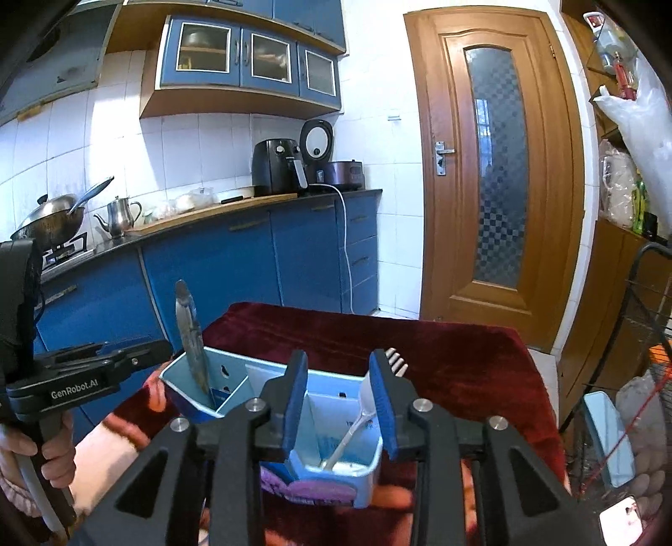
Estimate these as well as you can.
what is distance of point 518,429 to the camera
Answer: approx. 8.1 inches
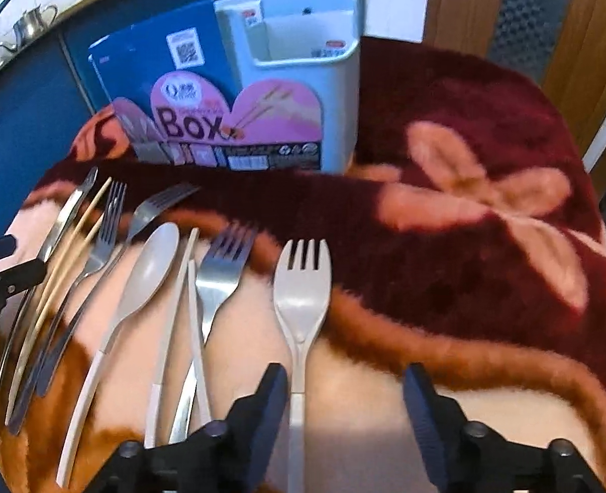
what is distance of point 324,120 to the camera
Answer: approx. 6.6 inches
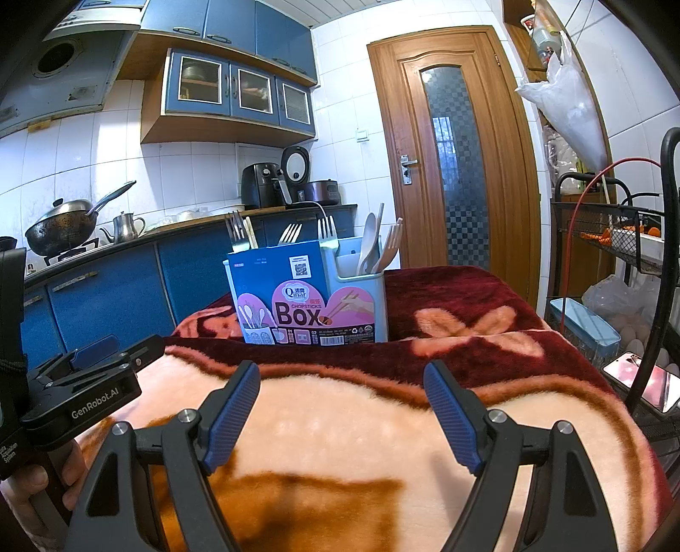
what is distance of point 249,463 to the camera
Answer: approx. 5.4 inches
